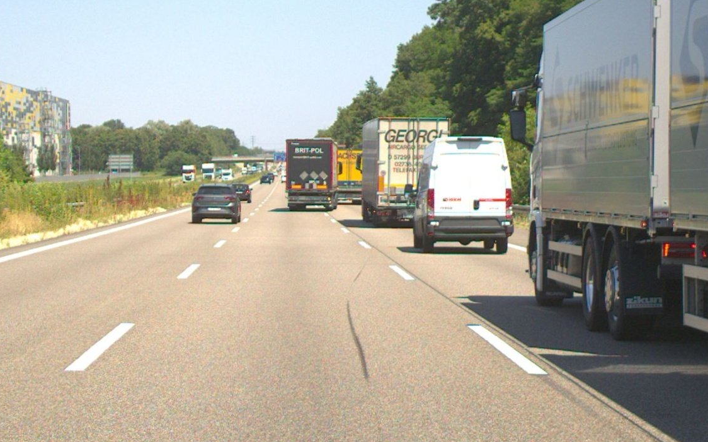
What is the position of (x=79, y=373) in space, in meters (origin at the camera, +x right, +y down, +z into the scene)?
(-2.20, 1.21, 17.29)

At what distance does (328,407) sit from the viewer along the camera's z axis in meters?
14.8

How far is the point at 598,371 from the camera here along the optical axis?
18030 mm

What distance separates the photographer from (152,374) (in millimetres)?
17278

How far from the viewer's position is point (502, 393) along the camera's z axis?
16296 mm

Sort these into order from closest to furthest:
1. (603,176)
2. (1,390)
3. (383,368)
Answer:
1. (1,390)
2. (383,368)
3. (603,176)

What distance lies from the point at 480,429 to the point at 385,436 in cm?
73

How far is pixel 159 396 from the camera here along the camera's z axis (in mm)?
15467

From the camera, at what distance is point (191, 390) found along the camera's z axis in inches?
631

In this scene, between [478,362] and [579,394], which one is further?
[478,362]

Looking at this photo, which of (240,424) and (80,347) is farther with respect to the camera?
(80,347)

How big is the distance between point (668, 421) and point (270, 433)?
273 centimetres

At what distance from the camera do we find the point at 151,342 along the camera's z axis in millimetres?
20711

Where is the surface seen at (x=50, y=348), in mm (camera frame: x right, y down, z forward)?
(-2764, 1154, 19608)

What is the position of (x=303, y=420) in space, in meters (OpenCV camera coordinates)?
(-0.33, 1.28, 13.94)

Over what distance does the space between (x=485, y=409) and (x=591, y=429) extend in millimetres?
1285

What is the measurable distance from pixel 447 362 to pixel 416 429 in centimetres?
502

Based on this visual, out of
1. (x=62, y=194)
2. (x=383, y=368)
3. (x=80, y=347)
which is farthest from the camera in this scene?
(x=62, y=194)

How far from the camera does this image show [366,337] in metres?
21.3

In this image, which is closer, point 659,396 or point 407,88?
point 659,396

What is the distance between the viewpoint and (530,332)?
22.4 m

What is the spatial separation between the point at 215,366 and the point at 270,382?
1.47m

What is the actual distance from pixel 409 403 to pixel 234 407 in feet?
4.07
